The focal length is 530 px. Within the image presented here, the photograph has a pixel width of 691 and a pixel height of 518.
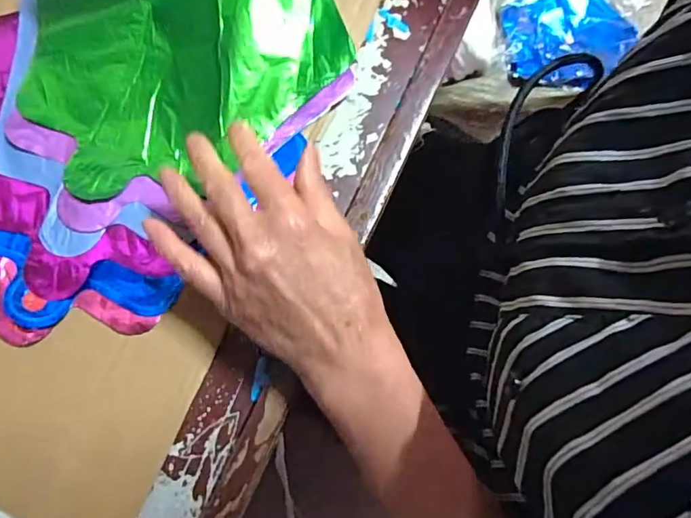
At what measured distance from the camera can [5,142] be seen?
0.350 meters

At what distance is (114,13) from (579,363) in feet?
1.210

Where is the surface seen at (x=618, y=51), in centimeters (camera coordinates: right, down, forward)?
(46.2, -35.5, 99.2)

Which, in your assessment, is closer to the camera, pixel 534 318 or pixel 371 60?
pixel 534 318

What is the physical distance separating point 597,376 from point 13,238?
347mm

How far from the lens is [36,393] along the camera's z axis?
32.3 cm

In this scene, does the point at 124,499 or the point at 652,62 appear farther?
the point at 124,499

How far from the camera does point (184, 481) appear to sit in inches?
12.57

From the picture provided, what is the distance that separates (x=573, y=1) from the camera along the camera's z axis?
102.3cm

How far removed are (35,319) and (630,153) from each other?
1.113 feet

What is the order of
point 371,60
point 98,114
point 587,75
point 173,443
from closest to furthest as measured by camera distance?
point 173,443 < point 98,114 < point 371,60 < point 587,75

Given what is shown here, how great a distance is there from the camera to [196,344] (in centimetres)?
33.8

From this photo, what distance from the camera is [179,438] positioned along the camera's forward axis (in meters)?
0.326

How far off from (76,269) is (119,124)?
10.9 centimetres

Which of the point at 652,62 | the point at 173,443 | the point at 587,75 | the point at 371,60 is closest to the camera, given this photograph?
the point at 652,62

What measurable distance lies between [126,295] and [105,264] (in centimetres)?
2.6

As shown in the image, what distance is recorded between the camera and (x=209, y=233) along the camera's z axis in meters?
0.297

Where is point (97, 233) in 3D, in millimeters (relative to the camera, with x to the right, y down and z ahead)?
(-168, -17, 343)

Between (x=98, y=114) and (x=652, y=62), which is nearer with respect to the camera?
(x=652, y=62)

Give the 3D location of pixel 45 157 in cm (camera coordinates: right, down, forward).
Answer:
(-21.2, -7.1, 35.4)

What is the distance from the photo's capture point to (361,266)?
29.5 centimetres

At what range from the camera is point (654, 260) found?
21.2 cm

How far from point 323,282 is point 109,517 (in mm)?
203
